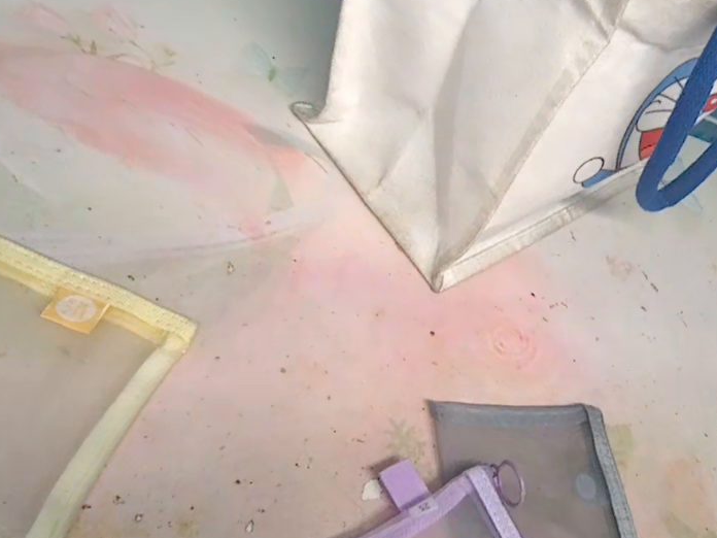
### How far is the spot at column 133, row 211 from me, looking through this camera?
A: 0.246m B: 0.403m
B

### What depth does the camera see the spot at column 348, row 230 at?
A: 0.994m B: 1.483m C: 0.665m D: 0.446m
D

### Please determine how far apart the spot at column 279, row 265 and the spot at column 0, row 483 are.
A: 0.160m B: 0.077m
A

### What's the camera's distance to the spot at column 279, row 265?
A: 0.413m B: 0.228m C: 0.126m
A

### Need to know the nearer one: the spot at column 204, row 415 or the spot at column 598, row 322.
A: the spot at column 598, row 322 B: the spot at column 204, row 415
B

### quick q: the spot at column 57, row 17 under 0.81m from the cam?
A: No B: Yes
B

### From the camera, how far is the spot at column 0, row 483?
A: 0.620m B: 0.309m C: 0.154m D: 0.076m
B

